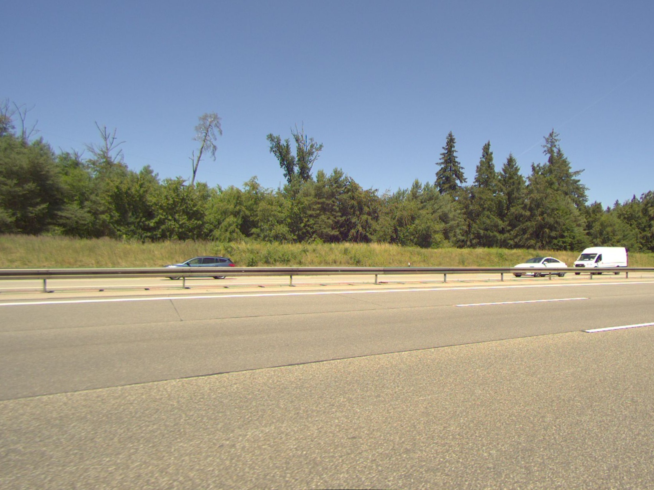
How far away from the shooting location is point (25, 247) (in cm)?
3178

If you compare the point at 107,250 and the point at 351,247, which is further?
the point at 351,247

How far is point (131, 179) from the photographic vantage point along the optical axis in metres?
53.2

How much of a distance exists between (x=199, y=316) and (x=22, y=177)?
4747 cm

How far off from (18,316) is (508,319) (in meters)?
9.85

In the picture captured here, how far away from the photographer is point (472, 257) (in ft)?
163

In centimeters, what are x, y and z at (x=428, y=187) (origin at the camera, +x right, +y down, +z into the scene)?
(1835, -995, 7168)

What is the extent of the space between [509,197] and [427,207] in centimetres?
2085

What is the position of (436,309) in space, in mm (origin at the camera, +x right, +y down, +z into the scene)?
(2637, 1493, 9504)

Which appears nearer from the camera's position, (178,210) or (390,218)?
(178,210)

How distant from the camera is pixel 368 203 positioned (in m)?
62.1

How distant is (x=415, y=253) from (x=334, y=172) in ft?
64.2

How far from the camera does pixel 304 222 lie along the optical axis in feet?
190

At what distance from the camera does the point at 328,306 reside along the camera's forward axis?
9.96m

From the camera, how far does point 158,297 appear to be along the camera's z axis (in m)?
11.2

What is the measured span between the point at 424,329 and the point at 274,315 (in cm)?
323

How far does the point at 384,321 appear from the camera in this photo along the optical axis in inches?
318

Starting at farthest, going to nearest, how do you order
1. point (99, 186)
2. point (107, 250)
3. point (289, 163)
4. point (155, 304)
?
point (289, 163) > point (99, 186) > point (107, 250) > point (155, 304)

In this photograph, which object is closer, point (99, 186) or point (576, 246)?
point (99, 186)

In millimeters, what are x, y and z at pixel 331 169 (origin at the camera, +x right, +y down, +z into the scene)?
(743, -10934, 60760)

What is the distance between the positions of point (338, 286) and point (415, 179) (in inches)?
2352

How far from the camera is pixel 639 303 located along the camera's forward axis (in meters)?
11.2

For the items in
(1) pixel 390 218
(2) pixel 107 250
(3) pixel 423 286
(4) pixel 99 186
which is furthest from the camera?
(1) pixel 390 218
